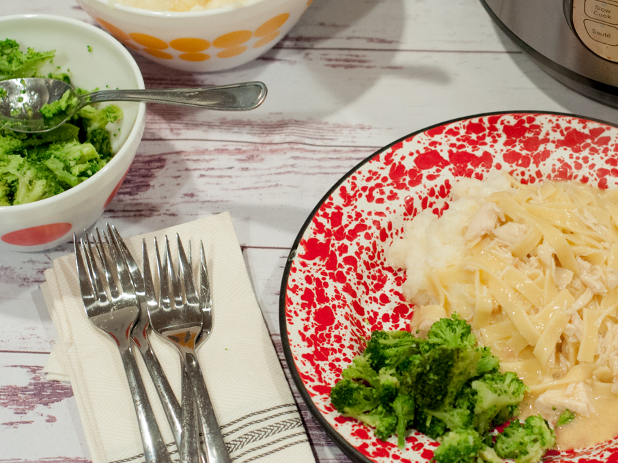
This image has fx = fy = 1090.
the silver fork at (143, 333) camera depth	0.589 m
